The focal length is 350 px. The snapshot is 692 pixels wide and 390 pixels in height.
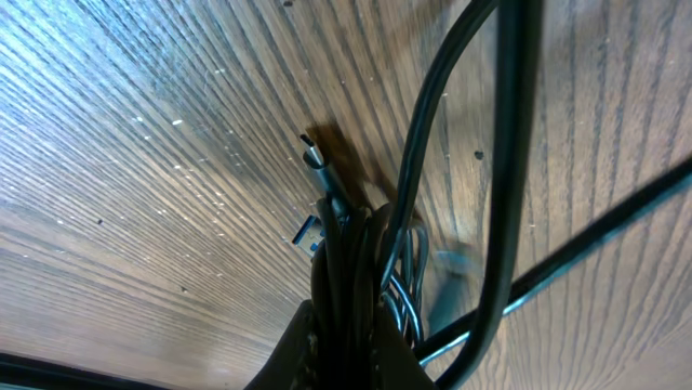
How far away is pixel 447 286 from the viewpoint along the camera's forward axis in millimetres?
191

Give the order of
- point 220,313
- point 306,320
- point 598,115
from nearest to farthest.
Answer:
point 306,320
point 598,115
point 220,313

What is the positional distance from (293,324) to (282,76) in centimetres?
6.0

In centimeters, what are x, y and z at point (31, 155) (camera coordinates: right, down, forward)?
(-9.9, -1.3, 10.9)

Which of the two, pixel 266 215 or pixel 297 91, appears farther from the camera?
pixel 266 215

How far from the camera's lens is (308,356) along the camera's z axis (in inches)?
2.65

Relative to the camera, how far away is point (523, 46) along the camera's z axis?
82 millimetres

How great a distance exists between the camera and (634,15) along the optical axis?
79mm

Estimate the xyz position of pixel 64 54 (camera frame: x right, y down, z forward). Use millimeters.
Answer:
(-68, -34, 83)

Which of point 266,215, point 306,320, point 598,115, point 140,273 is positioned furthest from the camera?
point 140,273

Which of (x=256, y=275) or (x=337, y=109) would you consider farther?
(x=256, y=275)

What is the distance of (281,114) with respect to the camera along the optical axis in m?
0.099

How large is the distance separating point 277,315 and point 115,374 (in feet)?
0.764

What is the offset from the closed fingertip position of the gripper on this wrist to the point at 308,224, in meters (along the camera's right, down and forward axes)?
(-0.015, -0.022, 0.045)

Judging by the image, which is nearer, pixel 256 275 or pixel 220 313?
pixel 256 275

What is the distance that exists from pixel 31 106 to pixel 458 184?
0.428ft

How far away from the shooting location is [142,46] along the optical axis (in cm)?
8.2

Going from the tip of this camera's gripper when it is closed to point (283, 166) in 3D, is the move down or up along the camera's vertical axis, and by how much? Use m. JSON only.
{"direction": "up", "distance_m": 0.043}

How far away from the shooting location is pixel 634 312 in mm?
235

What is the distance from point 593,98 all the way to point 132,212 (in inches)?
6.23

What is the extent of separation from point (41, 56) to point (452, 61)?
99 mm

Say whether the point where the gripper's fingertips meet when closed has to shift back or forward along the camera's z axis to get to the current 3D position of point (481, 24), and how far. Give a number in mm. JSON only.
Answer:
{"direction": "back", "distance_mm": 17}

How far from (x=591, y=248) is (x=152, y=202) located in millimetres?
191

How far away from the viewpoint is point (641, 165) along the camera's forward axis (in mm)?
119

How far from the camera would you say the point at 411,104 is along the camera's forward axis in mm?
97

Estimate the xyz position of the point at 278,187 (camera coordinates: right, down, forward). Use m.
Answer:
(-0.024, -0.003, 0.124)

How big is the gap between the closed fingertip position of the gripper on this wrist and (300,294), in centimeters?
10.6
